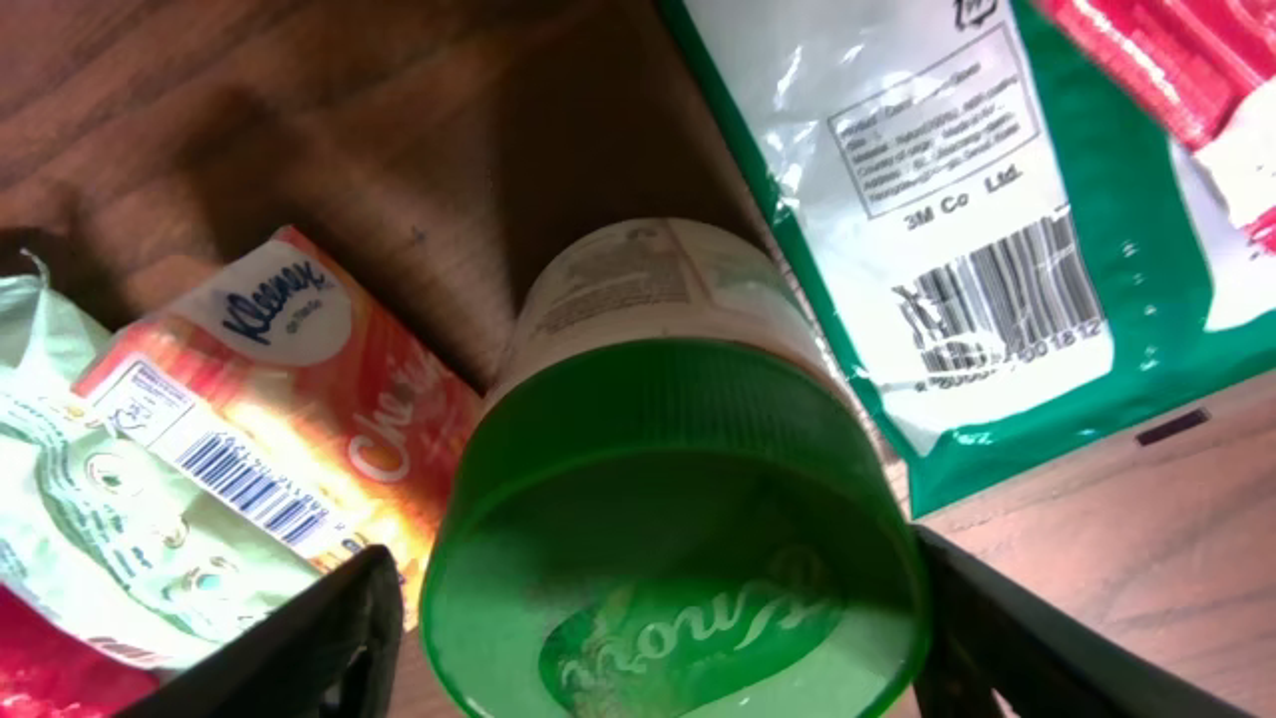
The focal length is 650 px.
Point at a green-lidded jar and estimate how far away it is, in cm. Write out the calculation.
Position in the image: (674, 567)
Endpoints: (461, 468), (878, 468)
Apparent size = 878 - 461 = 417 px
Actual size ≈ 5.3 cm
Depth = focal length × actual size / apparent size = 650 × 5.3 / 417 = 8.3 cm
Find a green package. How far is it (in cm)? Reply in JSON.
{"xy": [1033, 280], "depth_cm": 13.2}
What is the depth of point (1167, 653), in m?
0.20
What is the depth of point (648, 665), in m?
0.08
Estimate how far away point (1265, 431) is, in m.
0.16
